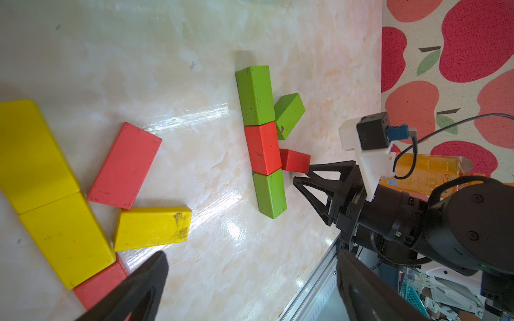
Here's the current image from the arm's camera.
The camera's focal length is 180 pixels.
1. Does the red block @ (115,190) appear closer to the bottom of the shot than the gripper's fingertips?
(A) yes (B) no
B
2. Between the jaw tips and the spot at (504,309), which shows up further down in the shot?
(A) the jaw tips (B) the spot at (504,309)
B
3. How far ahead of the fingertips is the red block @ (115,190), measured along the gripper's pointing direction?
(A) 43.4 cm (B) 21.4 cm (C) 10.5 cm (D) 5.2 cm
D
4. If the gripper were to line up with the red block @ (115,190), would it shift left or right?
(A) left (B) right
A
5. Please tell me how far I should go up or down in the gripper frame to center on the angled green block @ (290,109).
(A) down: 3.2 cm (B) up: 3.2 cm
B
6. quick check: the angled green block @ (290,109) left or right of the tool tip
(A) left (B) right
B
